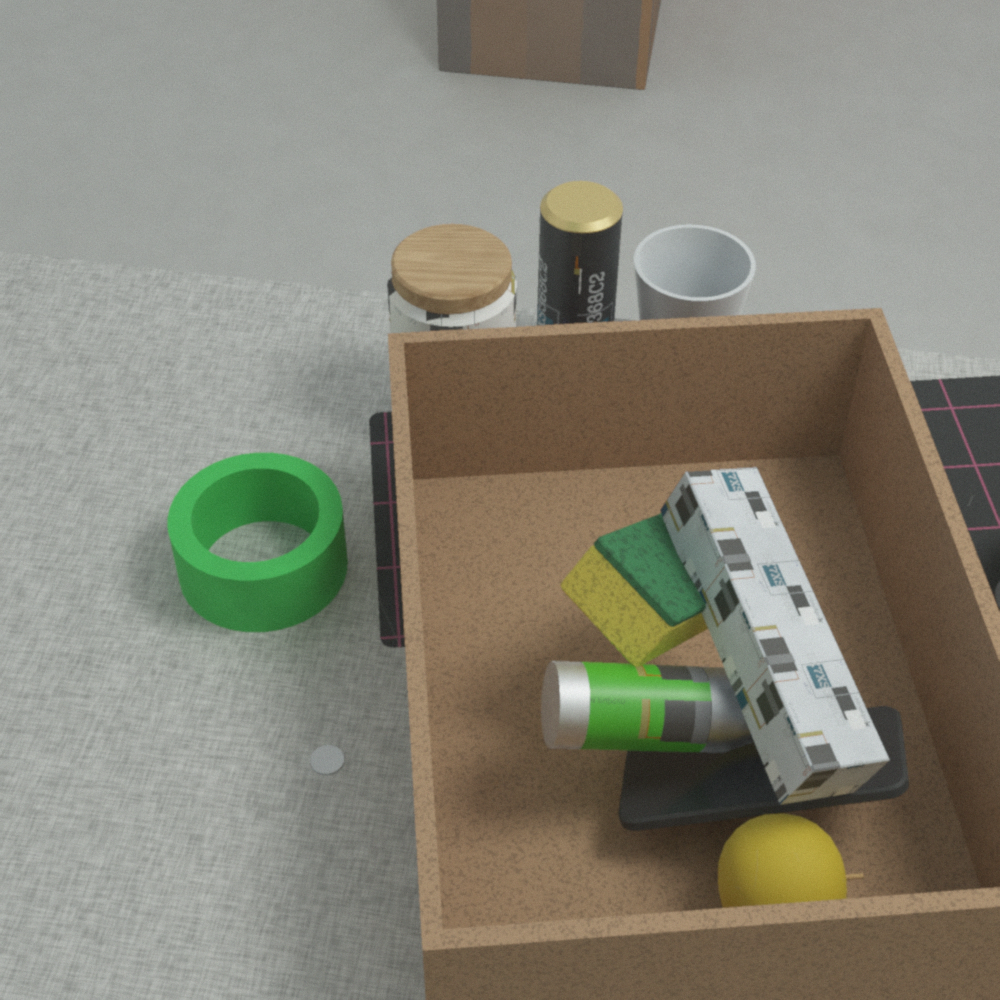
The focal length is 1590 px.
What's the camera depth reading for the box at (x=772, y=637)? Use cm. 78.2 centimeters
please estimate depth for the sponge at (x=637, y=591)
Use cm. 80.2 centimeters
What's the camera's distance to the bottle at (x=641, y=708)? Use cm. 79.7 centimeters
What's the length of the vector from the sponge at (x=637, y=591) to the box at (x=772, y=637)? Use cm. 7.1 centimeters
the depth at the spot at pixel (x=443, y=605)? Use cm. 95.5 centimeters
